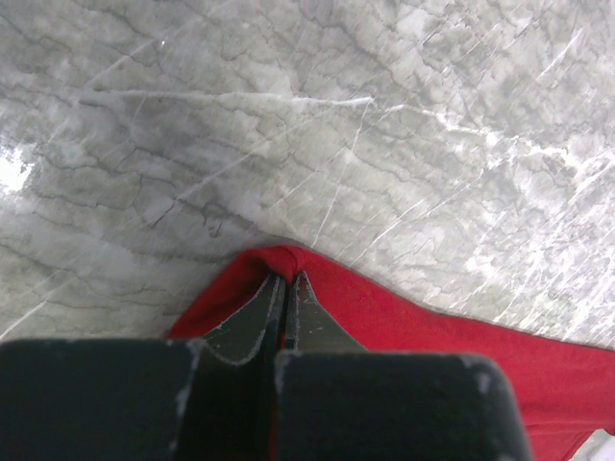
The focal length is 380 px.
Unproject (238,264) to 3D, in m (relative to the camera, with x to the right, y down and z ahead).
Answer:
(-0.025, 0.012, 0.141)

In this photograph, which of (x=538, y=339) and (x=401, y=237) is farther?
(x=538, y=339)

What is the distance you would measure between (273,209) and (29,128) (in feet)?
0.249

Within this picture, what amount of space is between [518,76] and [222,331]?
6.42 inches

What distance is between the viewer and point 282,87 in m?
0.120

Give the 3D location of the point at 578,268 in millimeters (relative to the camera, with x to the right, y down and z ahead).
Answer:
(200, 26, 274)

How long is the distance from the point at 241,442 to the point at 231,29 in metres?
0.103

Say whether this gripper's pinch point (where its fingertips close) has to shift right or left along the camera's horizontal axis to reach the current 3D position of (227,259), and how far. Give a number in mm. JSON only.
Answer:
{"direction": "left", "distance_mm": 24}

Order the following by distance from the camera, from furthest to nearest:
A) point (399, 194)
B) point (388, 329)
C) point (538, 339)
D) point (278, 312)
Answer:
1. point (538, 339)
2. point (388, 329)
3. point (399, 194)
4. point (278, 312)

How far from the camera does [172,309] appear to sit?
5.50 inches

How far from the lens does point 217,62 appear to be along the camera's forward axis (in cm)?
10.9

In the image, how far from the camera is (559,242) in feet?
0.801

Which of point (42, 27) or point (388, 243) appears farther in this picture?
point (388, 243)

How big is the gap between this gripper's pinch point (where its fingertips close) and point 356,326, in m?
0.055

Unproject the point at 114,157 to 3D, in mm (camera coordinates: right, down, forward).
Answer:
(-55, -22, 108)

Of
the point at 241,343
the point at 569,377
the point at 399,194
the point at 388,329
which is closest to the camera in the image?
the point at 241,343

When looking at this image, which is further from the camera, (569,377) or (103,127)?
(569,377)

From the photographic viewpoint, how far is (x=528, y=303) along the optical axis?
264 mm

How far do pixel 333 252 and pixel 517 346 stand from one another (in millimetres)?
203

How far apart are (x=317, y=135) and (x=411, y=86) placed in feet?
0.138

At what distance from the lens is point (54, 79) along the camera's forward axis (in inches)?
3.70

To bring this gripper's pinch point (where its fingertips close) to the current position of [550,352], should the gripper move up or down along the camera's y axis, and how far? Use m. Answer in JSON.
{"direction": "down", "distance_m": 0.083}

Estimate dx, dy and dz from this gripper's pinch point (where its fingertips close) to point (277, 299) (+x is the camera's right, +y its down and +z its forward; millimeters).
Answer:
(-3, 2, -39)

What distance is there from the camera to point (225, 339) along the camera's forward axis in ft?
0.260

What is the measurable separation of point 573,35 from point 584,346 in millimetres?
305

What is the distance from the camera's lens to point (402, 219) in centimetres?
17.1

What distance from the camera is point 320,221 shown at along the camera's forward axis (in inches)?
5.94
